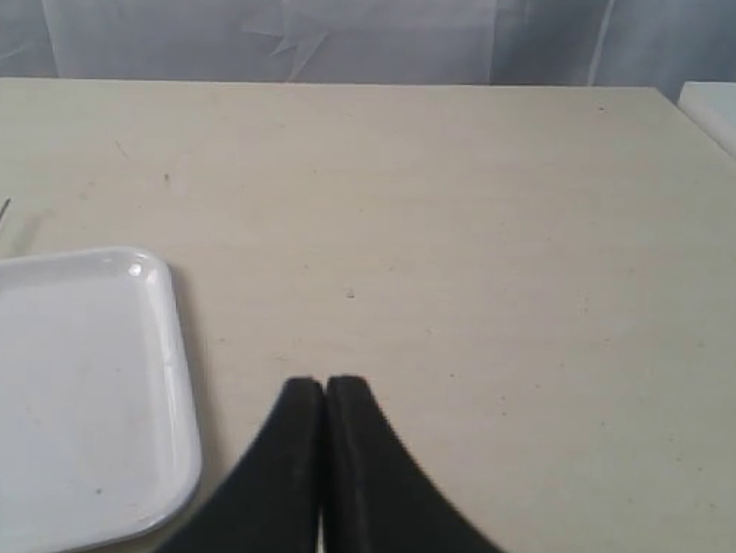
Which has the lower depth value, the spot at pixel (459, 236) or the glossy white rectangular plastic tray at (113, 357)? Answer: Looks like the glossy white rectangular plastic tray at (113, 357).
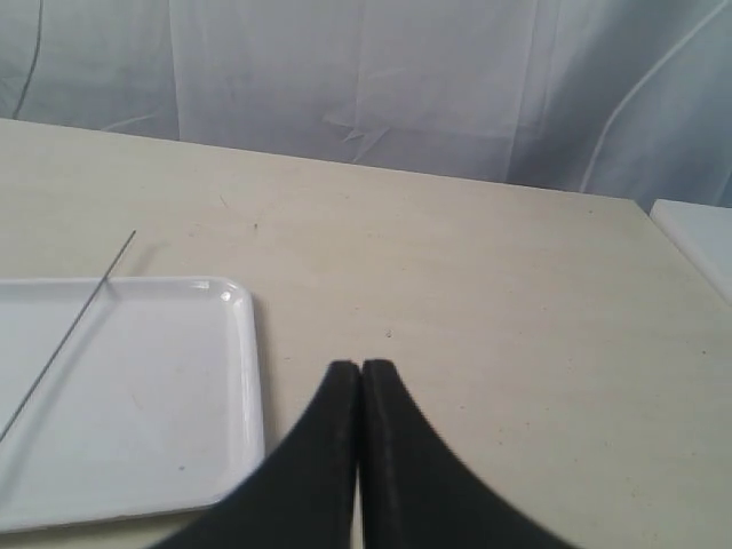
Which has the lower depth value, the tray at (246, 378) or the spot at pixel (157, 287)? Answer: Looks like the tray at (246, 378).
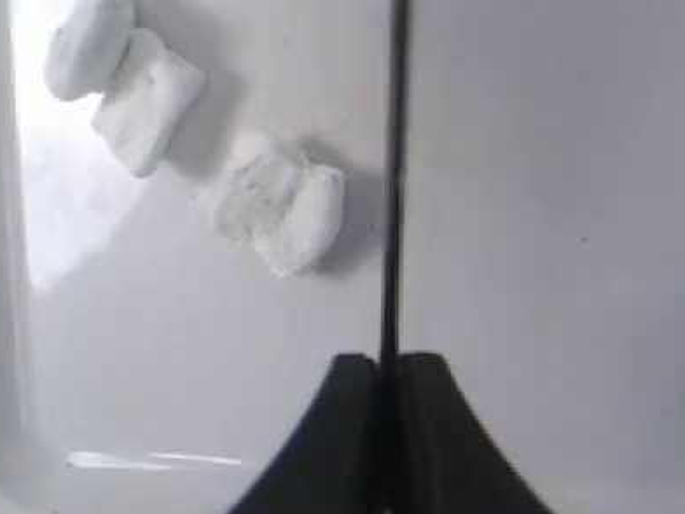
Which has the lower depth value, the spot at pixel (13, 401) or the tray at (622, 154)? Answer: Looks like the tray at (622, 154).
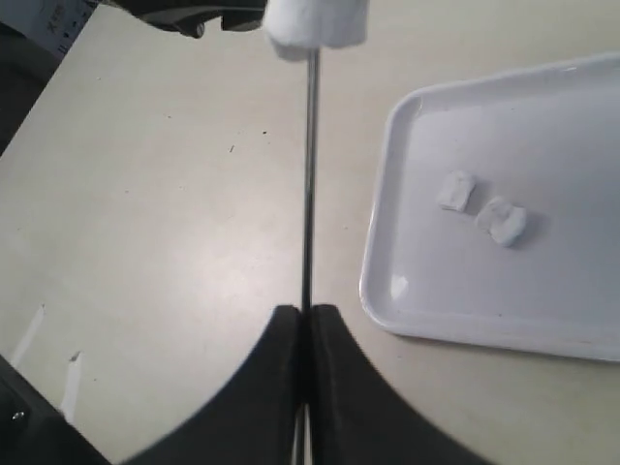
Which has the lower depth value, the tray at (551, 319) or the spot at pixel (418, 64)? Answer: Looks like the tray at (551, 319).
